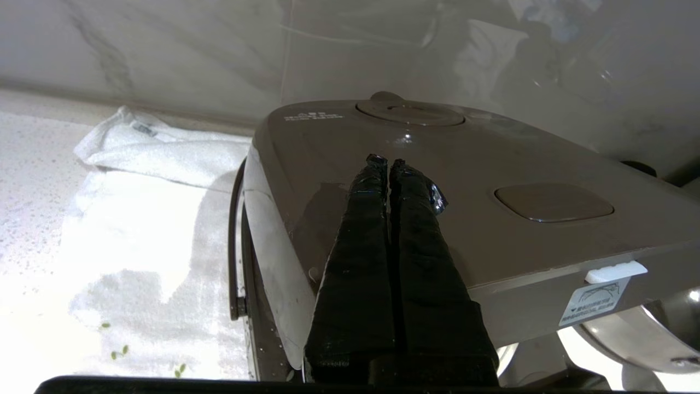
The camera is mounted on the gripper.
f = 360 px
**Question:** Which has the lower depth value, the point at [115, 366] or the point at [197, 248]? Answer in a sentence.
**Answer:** I'd say the point at [115, 366].

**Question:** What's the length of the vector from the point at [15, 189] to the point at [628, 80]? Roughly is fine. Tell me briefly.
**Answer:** 82 centimetres or so.

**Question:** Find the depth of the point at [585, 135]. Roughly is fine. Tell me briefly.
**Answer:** 59 centimetres or so.

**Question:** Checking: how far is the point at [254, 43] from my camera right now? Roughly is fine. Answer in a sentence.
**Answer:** The point at [254, 43] sits about 44 centimetres away.

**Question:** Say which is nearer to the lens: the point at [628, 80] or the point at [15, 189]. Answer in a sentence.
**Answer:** The point at [15, 189] sits closer.

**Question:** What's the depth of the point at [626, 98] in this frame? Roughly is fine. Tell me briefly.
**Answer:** Looks like 53 centimetres.

